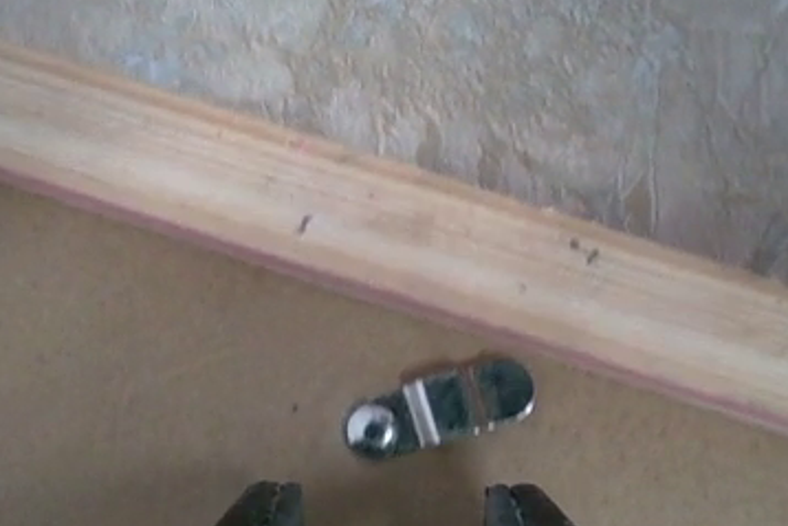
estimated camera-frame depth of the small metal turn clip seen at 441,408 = 10.3 cm.
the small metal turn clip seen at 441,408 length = 2.4 cm.
